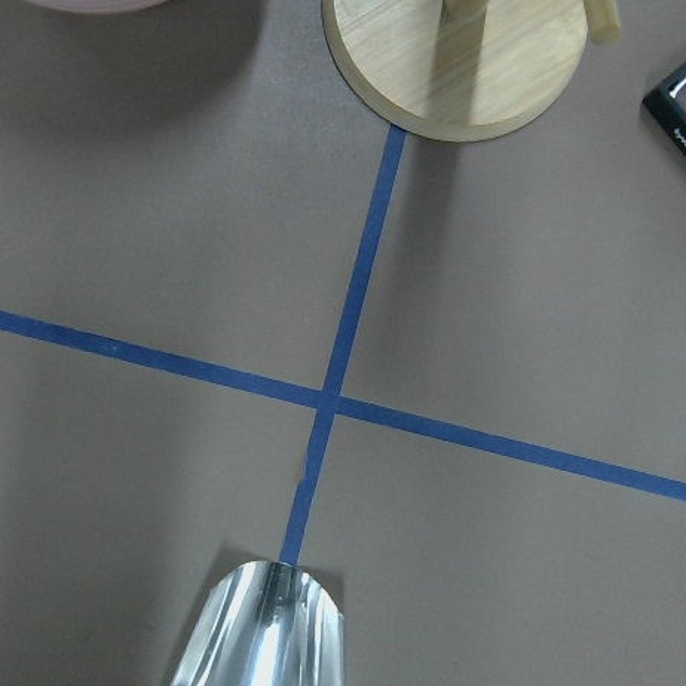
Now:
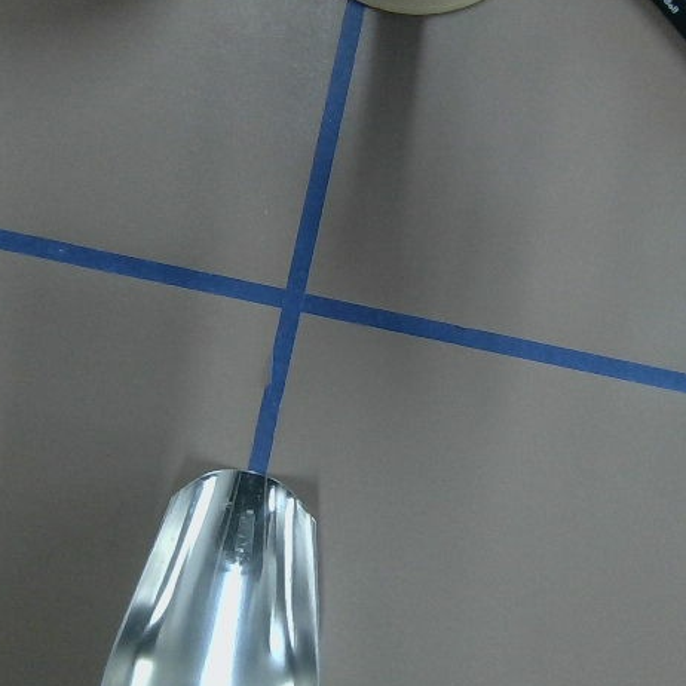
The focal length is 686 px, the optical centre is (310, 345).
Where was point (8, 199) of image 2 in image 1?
[67, 298]
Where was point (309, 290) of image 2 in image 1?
[343, 393]
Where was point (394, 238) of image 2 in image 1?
[424, 347]
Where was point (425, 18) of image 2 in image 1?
[461, 145]
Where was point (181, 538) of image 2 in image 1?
[219, 624]
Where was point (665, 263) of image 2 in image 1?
[674, 380]
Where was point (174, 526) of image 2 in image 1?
[212, 613]
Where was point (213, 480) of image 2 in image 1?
[249, 570]
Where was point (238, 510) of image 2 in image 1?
[271, 600]
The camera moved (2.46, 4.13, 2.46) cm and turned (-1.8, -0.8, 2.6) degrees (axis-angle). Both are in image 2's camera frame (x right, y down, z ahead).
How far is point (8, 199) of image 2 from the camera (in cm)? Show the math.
Match in image 1: (67, 298)
Lens distortion: small
With the camera's turn undone = (67, 298) rotated by (1.8, 0.8, -2.6) degrees = (75, 287)
Shift in y = 287 - 199 = 88 px
Pixels from centre = 287 - 345 = -58 px
Depth = (focal length * move down - pixels from centre * move ahead) / shift = (686 * 4.13 - (-58) * 2.46) / 88 = (2833.18 - (-142.68)) / 88 = 2975.86 / 88 = 33.8 cm
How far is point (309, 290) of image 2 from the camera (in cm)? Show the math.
Match in image 1: (343, 393)
Lens distortion: small
With the camera's turn undone = (343, 393) rotated by (1.8, 0.8, -2.6) degrees = (354, 370)
Shift in y = 370 - 290 = 80 px
Pixels from centre = 370 - 345 = 25 px
Depth = (focal length * move down - pixels from centre * move ahead) / shift = (686 * 4.13 - 25 * 2.46) / 80 = (2833.18 - 61.5) / 80 = 2771.68 / 80 = 34.6 cm
